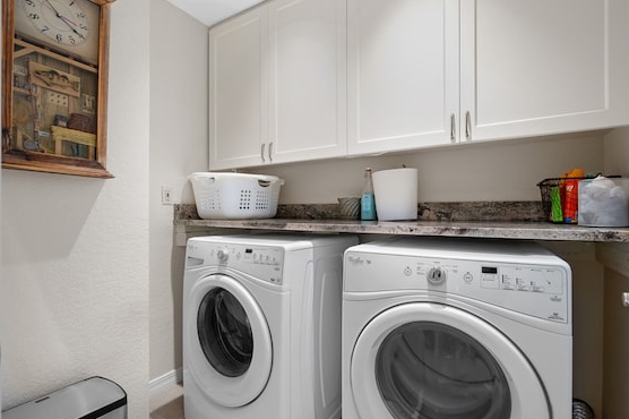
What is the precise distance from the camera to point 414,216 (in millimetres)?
1739

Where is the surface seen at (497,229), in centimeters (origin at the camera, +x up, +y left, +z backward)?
(-7, -68, -119)

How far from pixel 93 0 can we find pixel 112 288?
46.9 inches

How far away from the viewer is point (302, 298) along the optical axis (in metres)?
1.40

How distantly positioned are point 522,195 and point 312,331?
121 centimetres

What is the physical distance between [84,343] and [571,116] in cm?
218

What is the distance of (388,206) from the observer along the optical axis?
1.72 meters

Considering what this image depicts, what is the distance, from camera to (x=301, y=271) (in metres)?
1.40

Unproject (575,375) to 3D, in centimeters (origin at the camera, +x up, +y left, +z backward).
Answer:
(-77, -122, -148)

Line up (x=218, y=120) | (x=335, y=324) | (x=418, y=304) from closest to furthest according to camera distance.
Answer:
(x=418, y=304)
(x=335, y=324)
(x=218, y=120)

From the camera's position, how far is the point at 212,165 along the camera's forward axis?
2.37 meters

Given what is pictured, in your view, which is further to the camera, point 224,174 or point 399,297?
point 224,174

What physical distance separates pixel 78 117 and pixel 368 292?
1313 mm

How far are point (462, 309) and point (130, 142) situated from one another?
154 centimetres

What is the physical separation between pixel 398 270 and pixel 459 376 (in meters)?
0.43

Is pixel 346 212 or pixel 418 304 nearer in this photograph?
pixel 418 304

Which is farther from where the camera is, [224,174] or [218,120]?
[218,120]

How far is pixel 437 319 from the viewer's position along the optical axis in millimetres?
1040

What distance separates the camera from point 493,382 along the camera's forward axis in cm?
105

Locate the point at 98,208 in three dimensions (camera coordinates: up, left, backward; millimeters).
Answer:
(1, 919, -1414)

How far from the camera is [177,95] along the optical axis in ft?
7.16

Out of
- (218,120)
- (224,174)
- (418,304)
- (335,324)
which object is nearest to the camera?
(418,304)

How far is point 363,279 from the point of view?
1.20 m
